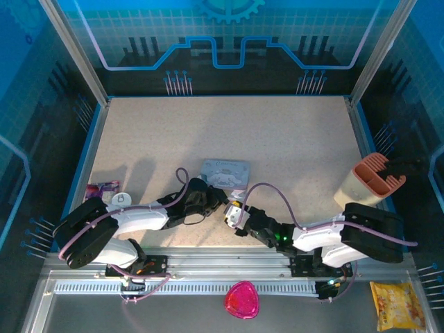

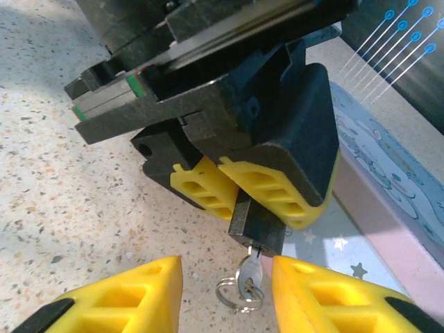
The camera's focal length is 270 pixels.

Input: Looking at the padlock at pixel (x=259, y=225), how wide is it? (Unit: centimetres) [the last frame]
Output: 1.6 cm
